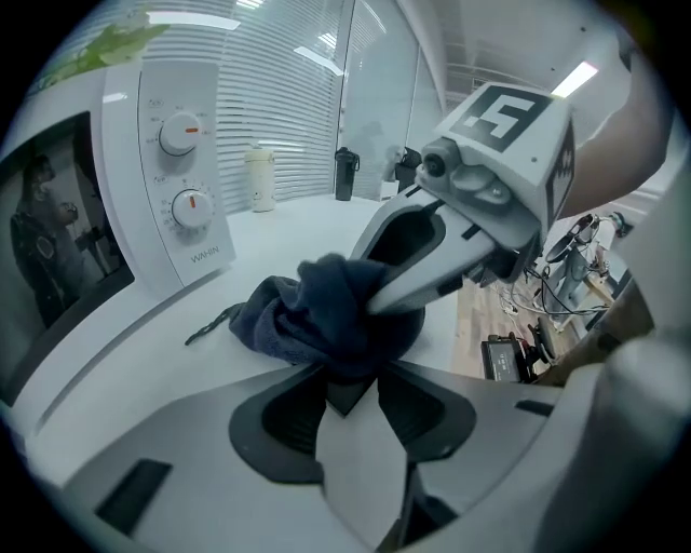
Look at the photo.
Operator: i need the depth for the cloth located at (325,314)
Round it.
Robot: From the viewpoint of this photo, the cloth located at (325,314) is 11 cm away.
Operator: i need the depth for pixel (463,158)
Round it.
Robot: From the viewpoint of this photo, pixel (463,158) is 9 cm away.
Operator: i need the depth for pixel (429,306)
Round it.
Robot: From the viewpoint of this photo, pixel (429,306) is 19 cm away.
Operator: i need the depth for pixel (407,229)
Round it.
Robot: From the viewpoint of this photo, pixel (407,229) is 14 cm away.
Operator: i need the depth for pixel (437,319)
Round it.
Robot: From the viewpoint of this photo, pixel (437,319) is 18 cm away.
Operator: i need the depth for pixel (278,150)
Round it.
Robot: From the viewpoint of this photo, pixel (278,150) is 44 cm away.
